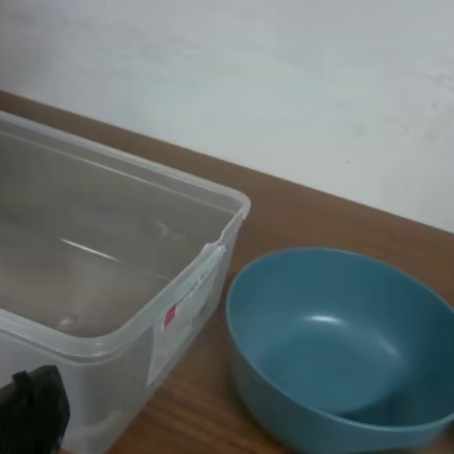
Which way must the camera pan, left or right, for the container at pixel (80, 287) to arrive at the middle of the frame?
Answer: Left
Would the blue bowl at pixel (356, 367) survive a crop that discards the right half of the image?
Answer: No
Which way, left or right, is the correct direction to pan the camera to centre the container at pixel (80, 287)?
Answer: Left
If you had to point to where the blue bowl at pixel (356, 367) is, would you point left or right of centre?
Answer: Right
